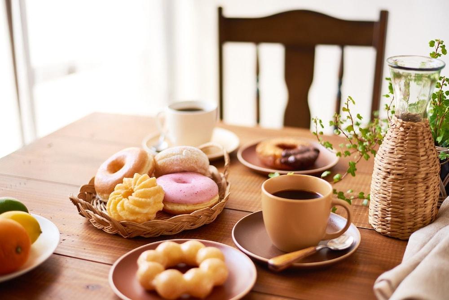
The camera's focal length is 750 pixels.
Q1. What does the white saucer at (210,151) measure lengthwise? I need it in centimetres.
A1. 17.3

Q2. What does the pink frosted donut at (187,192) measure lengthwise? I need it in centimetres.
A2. 8.0

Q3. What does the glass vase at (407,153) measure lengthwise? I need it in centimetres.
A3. 22.7

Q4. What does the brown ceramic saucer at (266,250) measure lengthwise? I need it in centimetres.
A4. 15.7

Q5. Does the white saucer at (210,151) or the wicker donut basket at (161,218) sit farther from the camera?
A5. white saucer

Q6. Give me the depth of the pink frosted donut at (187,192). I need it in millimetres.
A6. 981

